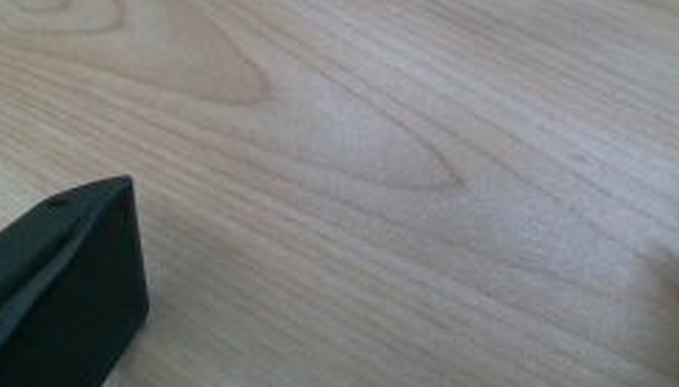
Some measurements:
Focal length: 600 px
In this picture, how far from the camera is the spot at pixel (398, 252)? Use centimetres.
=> Along the camera's viewing axis, the spot at pixel (398, 252) is 10.3 cm out.
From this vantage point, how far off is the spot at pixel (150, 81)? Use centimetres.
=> The distance between the lens and the spot at pixel (150, 81) is 11.9 cm.
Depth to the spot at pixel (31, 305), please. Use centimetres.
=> In this image, the depth of the spot at pixel (31, 305) is roughly 6.3 cm.
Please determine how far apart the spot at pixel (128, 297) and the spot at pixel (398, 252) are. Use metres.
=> Straight-line distance, the spot at pixel (128, 297) to the spot at pixel (398, 252): 0.043 m.
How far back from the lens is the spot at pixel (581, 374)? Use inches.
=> From the lens, the spot at pixel (581, 374) is about 3.7 in away.
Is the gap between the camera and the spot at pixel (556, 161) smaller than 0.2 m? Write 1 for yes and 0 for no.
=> 1
